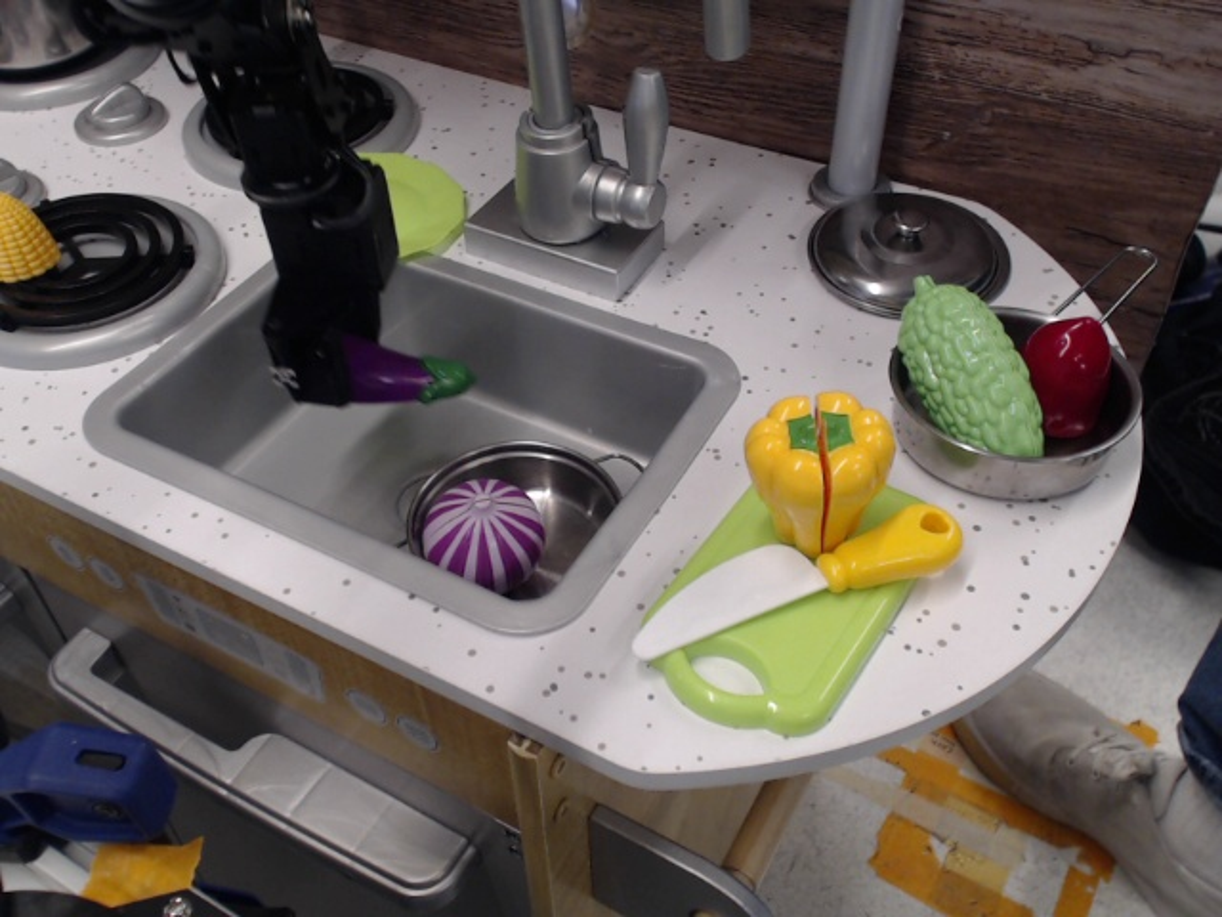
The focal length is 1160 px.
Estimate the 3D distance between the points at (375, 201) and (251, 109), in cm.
5.9
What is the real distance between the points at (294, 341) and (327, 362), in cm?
1.6
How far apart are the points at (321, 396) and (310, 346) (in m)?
0.04
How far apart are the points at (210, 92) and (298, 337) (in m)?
0.10
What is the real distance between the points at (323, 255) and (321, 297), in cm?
1.7
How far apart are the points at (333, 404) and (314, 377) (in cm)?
1.7
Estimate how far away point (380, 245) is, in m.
0.48
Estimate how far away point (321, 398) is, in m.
0.53
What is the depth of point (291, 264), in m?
0.49
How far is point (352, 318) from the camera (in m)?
0.56
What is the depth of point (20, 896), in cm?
27.0
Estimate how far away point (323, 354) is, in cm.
49.5
